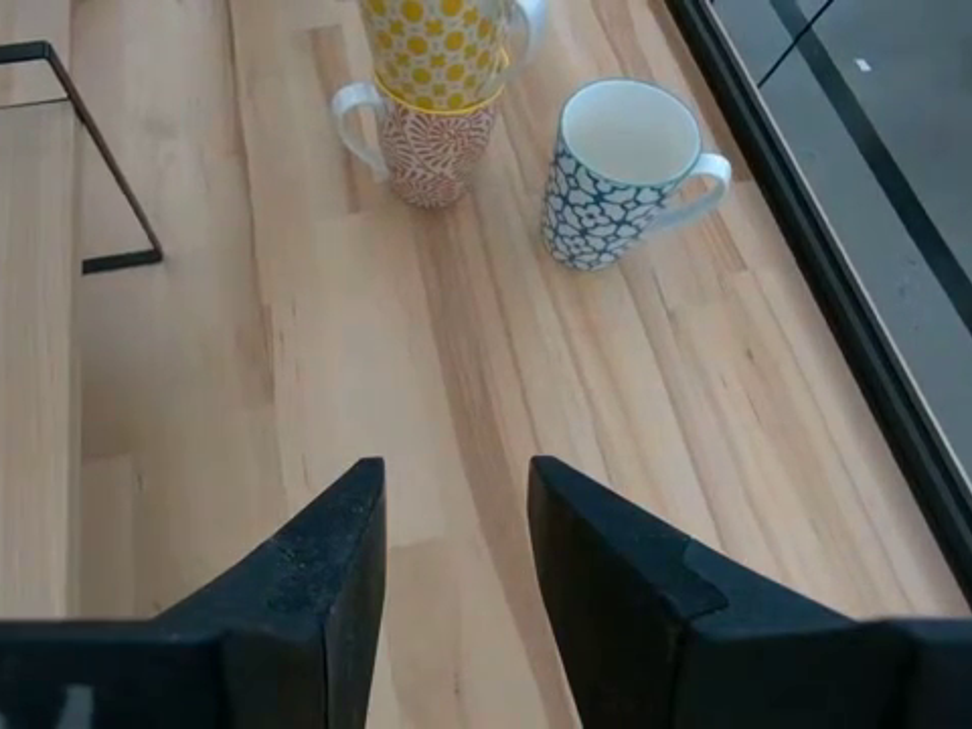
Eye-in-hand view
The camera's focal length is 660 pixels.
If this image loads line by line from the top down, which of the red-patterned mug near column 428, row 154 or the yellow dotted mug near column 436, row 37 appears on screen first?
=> The yellow dotted mug.
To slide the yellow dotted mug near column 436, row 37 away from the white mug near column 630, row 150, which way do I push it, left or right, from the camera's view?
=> Left.
